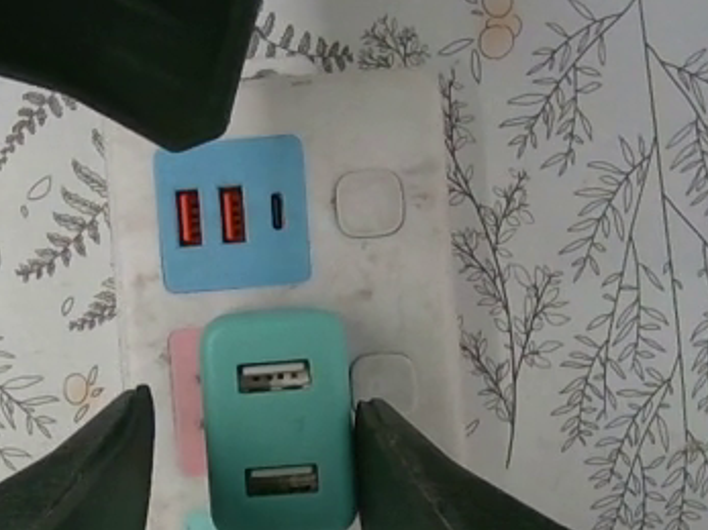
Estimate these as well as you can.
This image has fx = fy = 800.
the white power strip at <405, 306> depth estimate	185 mm
3D distance between the white power strip at <405, 306> and the point at <41, 431>	103 mm
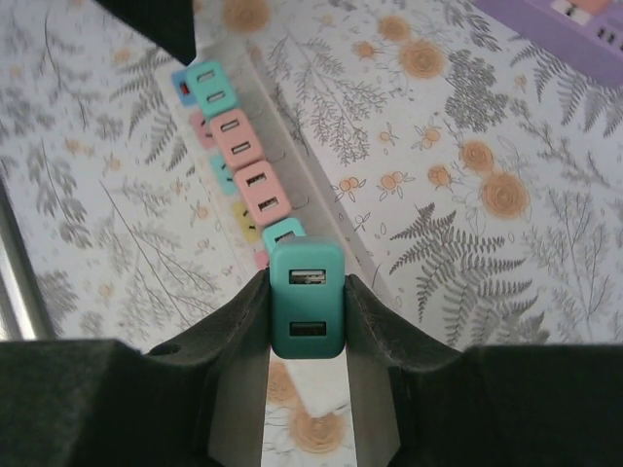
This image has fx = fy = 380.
the teal plug at <308, 311> depth estimate	130 mm
3D distance between the point at <509, 299> and the teal plug at <308, 311>	236 mm
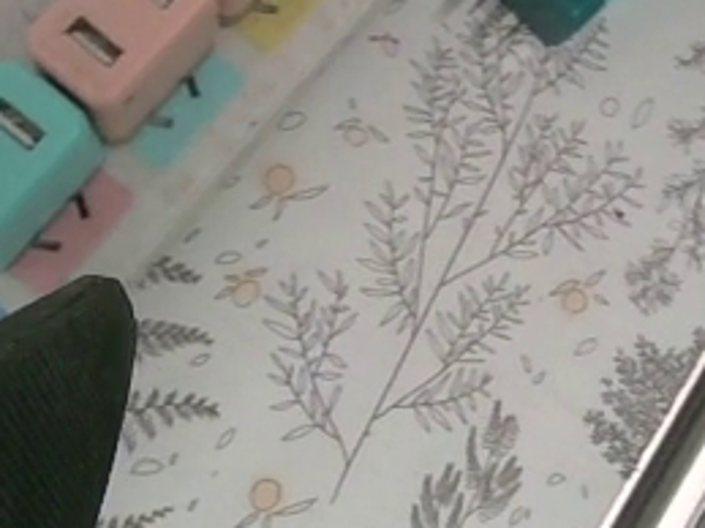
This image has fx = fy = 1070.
the point at <537, 257> depth estimate	325 mm
3D distance between the point at <145, 526> and the point at <58, 112>	125 mm
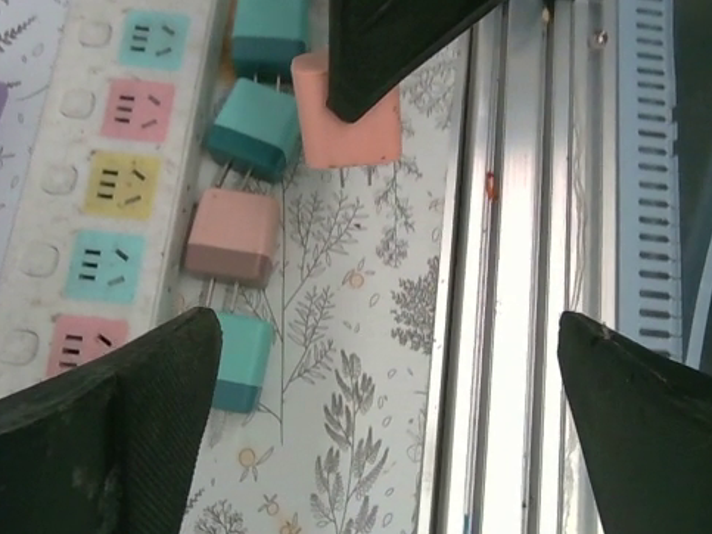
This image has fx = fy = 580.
the aluminium rail at <506, 263> depth estimate	324 mm
3D distance between the point at <459, 509> and the aluminium rail at <506, 263>	134 mm
